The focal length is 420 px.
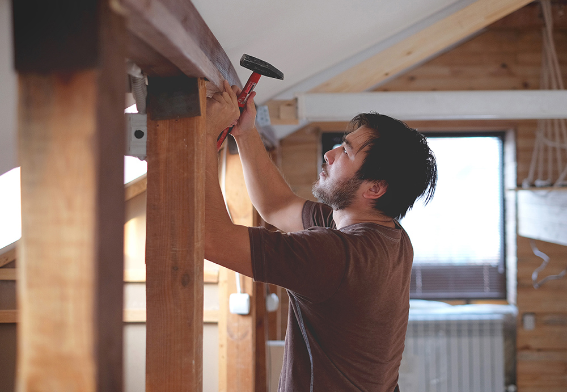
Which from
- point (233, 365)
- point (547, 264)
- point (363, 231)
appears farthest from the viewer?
point (547, 264)

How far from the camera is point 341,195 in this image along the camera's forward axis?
3.86ft

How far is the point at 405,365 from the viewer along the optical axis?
2.96m

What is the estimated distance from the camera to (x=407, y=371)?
2963 millimetres

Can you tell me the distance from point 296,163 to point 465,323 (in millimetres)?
1647

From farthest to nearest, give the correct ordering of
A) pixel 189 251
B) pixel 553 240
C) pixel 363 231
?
1. pixel 553 240
2. pixel 363 231
3. pixel 189 251

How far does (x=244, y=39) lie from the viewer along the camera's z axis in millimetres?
1112

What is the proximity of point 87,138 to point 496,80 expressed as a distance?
3.26 meters

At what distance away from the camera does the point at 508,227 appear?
3082mm

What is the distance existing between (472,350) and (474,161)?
54.0 inches

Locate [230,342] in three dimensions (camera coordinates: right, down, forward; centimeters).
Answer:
(-24, 67, 192)

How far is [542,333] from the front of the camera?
2.98 meters

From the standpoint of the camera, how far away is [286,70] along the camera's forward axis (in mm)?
1564

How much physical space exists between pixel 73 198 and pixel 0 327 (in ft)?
6.28

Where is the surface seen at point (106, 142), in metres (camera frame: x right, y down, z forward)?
(-0.16, -0.05, 0.39)

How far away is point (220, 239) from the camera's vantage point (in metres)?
0.86

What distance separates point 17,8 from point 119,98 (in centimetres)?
11

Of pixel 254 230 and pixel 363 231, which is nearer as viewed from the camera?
pixel 254 230

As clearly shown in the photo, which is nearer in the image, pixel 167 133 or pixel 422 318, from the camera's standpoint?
pixel 167 133

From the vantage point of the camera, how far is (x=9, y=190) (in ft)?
4.45

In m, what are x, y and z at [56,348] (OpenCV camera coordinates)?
(-0.20, 0.14, 0.37)

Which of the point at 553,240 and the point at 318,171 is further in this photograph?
the point at 318,171

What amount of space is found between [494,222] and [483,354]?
3.14ft
